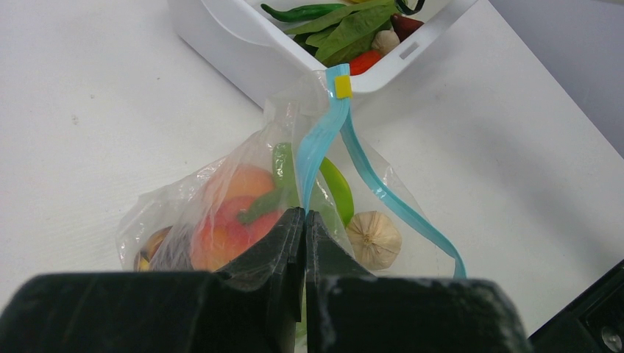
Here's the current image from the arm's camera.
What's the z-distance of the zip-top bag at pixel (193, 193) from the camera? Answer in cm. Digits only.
34.2
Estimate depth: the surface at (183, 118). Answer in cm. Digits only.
38.6
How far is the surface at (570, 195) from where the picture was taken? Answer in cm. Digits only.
51.5
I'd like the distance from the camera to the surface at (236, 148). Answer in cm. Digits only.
37.4
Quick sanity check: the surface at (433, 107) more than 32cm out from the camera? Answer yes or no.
Yes.
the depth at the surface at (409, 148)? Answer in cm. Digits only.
46.4
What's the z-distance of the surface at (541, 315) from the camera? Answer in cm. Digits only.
40.5
